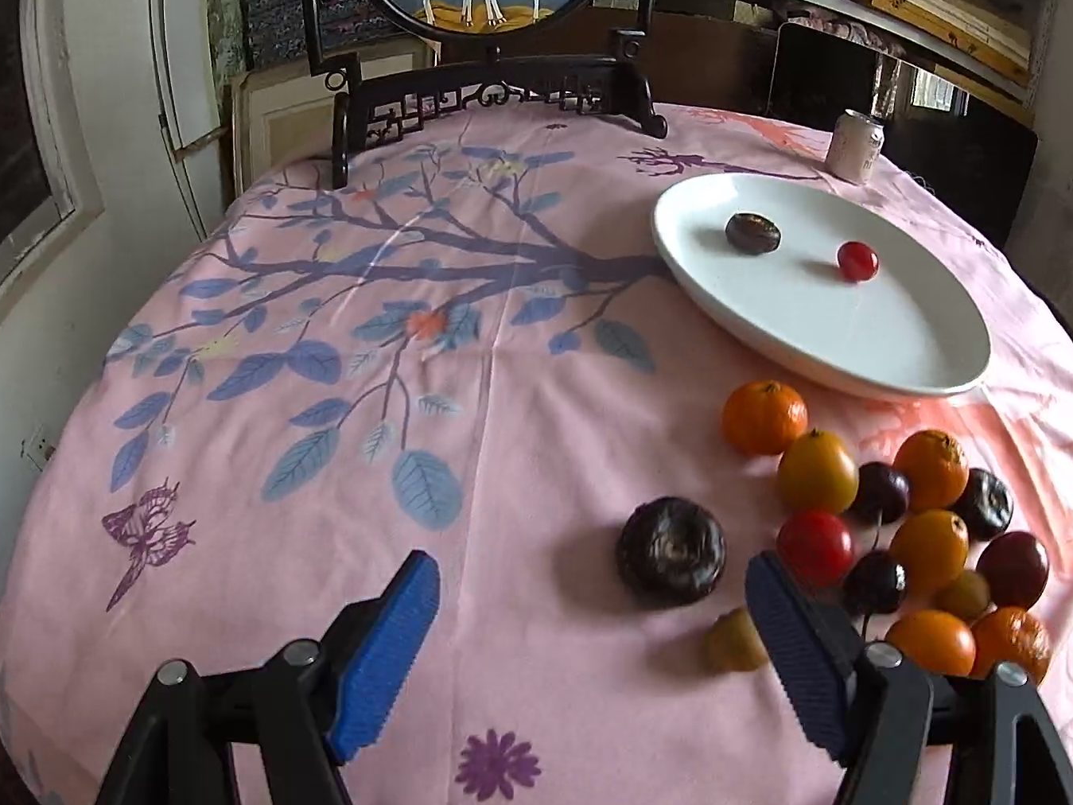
The true width of the dark wrinkled round fruit at [671, 547] is 3.8 cm.
In the real scene, the dark wrinkled round fruit at [671, 547] and the white plate at [906, 332] are separated by 25.1 cm, point to point.
Comparing the white plate and the dark wrinkled round fruit at [671, 547], the smaller distance from the camera belongs to the dark wrinkled round fruit.
